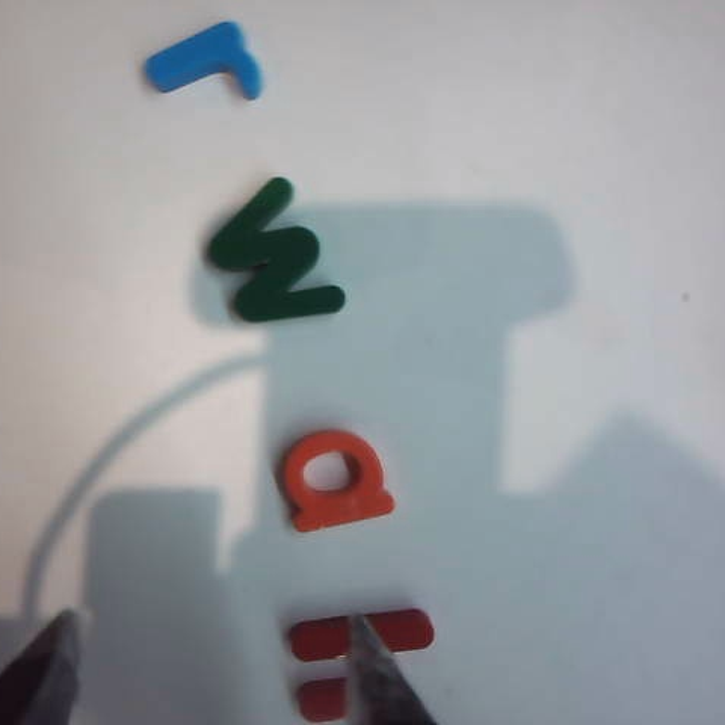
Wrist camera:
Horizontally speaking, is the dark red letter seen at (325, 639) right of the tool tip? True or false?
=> True
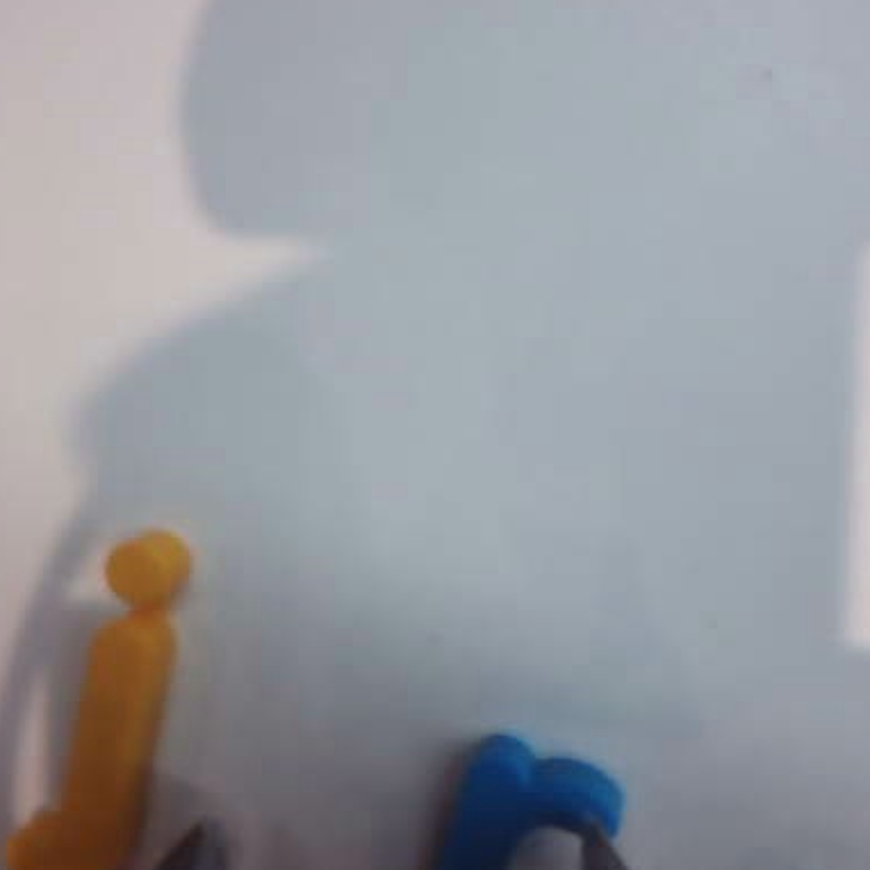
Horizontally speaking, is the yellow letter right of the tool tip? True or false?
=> False
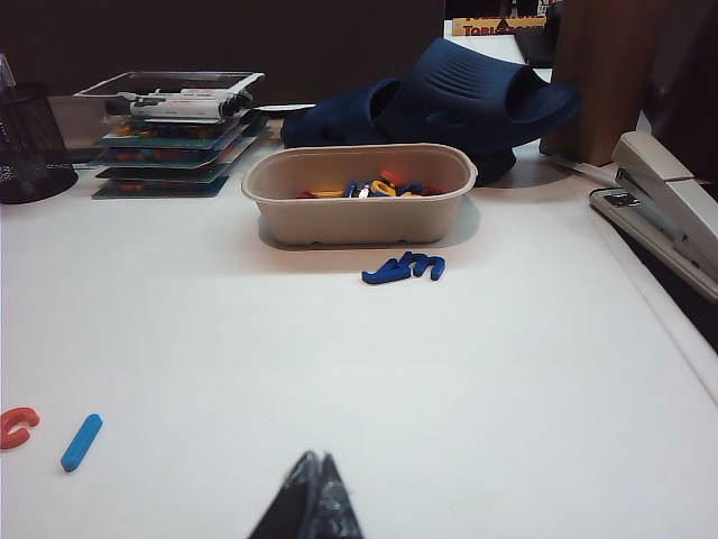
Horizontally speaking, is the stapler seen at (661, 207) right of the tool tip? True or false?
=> True
